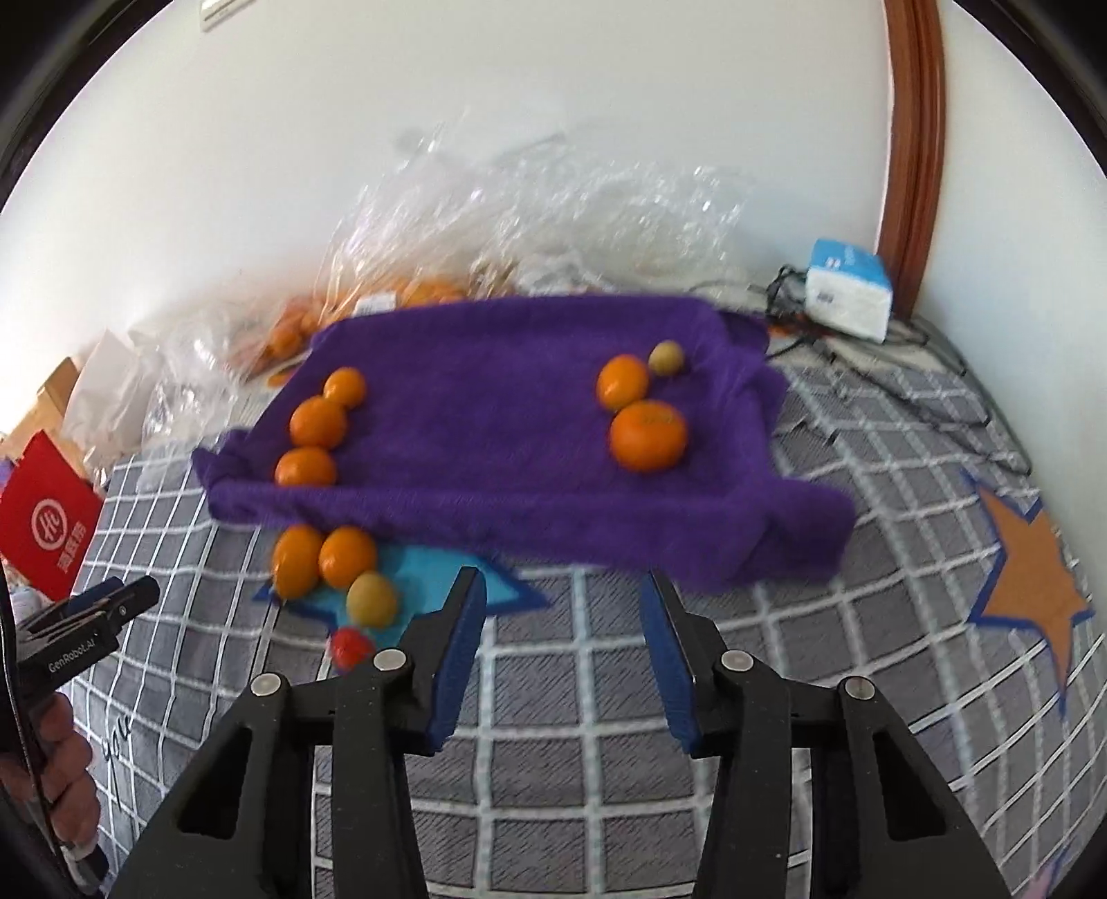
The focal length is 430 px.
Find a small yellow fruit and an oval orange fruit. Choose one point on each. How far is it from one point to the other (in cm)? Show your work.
Small yellow fruit: at (371, 600), depth ≈ 17.9 cm
Oval orange fruit: at (647, 438), depth ≈ 21.8 cm
Difference in the image plane ≈ 15.4 cm
Depth difference = 21.8 - 17.9 = 3.9 cm
Total distance = √(difference in the image plane² + depth difference²) = √(15.4² + 3.9²) = 15.9 cm
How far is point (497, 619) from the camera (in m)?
0.191
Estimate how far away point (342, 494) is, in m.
0.201
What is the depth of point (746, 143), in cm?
33.8
